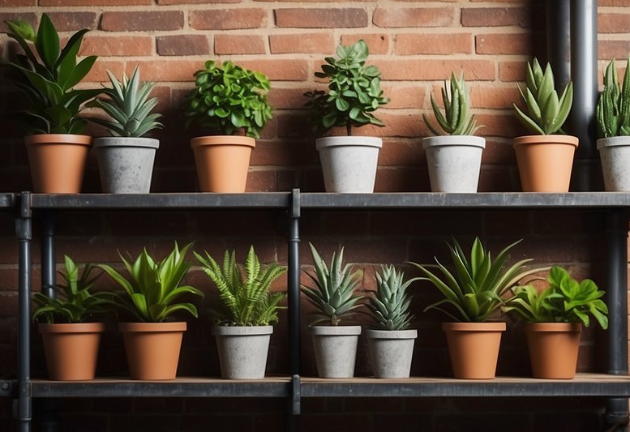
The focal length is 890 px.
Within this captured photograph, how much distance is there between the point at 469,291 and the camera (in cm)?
281

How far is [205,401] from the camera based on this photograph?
301 cm

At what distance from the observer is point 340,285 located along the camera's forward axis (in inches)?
110

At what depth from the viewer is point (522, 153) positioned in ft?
9.22

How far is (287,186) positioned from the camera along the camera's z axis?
9.98 ft

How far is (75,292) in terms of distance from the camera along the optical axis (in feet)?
9.08

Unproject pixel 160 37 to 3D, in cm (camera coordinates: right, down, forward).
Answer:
(-53, -61, 306)

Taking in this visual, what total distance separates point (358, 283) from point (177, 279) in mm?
618

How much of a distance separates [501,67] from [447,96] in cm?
24

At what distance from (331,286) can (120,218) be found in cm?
79

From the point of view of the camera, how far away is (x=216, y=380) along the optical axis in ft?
8.89

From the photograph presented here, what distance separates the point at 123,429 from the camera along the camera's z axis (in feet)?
9.88

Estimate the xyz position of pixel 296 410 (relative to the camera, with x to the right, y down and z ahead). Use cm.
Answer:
(-6, 58, 266)

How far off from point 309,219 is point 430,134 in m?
0.51

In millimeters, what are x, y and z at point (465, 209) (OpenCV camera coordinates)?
(514, -22, 3028)

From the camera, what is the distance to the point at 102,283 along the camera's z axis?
3038mm

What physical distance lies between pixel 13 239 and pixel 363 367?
4.16 feet

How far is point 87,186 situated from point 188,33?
63 centimetres
